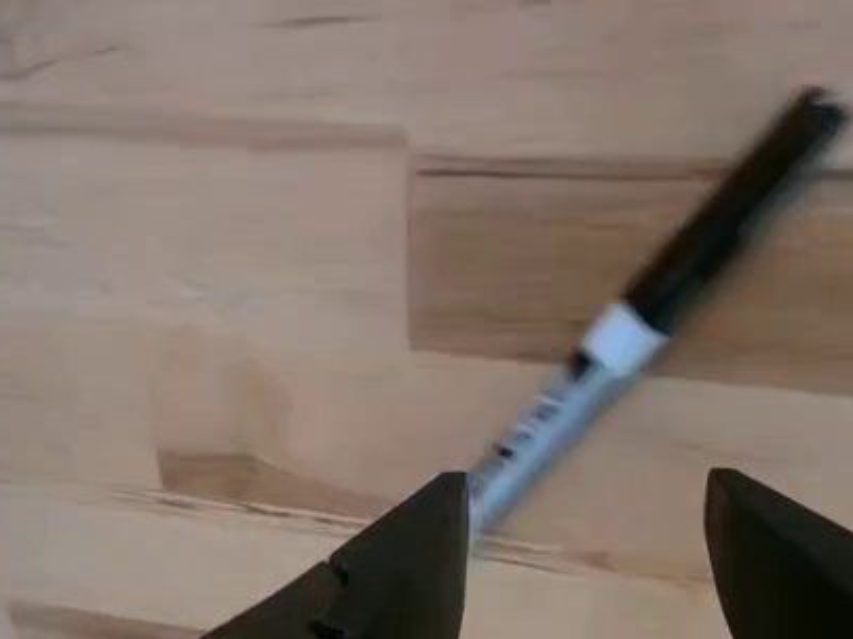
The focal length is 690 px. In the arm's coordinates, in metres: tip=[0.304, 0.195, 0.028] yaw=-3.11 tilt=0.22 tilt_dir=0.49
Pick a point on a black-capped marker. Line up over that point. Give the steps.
Black-capped marker: pixel (653, 296)
Where the gripper would land: (615, 391)
Error right in the picture ≈ 0.007 m
Error up in the picture ≈ 0.021 m
Picture right, in the arm's axes = (cos(yaw), sin(yaw)) = (cos(-3.11), sin(-3.11)) = (-1.000, -0.032)
Picture up, in the arm's axes = (-sin(yaw), cos(yaw)) = (0.032, -1.000)
Move = error right × picture right + error up × picture up = 0.007 × (-1.000, -0.032) + 0.021 × (0.032, -1.000) = (-0.006, -0.021) m
New position = tip + move = (0.304, 0.195) + (-0.006, -0.021) = (0.298, 0.174) m
Length of the move = √((-0.006)² + (-0.021)²) = 0.022 m
Lined up to begin with (within 0.02 m)? 0.022 ≥ 0.02, so no
